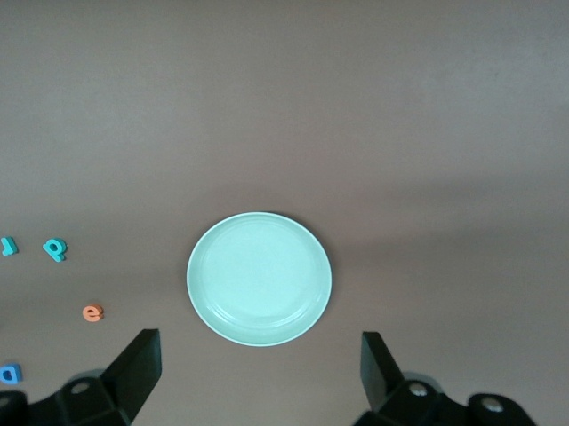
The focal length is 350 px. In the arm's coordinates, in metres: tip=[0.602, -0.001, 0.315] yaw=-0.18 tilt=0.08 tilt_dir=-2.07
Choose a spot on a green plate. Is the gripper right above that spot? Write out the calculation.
Green plate: pixel (258, 278)
Spot straight below the gripper: (281, 217)
Offset right in the image: about -0.035 m
Offset up in the image: about -0.092 m
Image right, in the arm's axes = (cos(yaw), sin(yaw)) = (cos(-0.18), sin(-0.18)) = (0.984, -0.179)
Image up, in the arm's axes = (-sin(yaw), cos(yaw)) = (0.179, 0.984)
Move = offset right * image right + offset up * image up = -0.035 * (0.984, -0.179) + (-0.092) * (0.179, 0.984) = (-0.051, -0.084) m
New position = tip + move = (0.602, -0.001) + (-0.051, -0.084) = (0.551, -0.085) m
Length of the move = sqrt((-0.051)^2 + (-0.084)^2) = 0.098 m
Lined up (within 0.02 m)? 0.098 >= 0.02, so no
